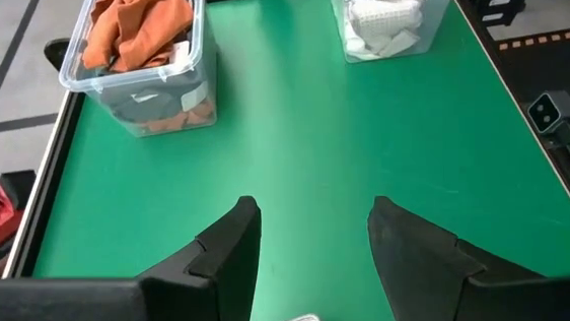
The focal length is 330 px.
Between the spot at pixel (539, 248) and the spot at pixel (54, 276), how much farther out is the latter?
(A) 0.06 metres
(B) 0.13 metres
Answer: (A)
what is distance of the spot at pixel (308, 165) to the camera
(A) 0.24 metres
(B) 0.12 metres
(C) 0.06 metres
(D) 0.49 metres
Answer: (D)
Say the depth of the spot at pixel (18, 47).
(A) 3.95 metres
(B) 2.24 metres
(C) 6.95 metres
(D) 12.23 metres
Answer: (B)
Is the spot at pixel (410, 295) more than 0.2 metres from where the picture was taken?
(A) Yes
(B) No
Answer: (B)
